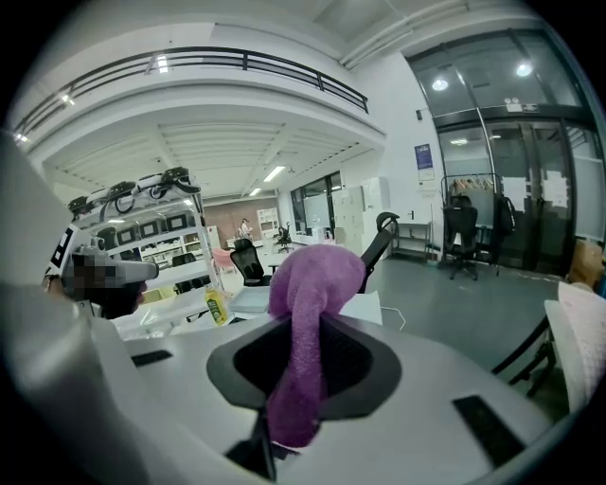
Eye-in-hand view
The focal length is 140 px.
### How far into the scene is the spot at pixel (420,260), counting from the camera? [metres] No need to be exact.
2.27 metres, roughly.

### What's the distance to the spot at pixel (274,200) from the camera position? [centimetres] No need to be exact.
Roughly 583 centimetres.

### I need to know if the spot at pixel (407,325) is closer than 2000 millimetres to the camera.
yes

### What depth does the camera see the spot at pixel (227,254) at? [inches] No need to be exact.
Close to 160 inches.

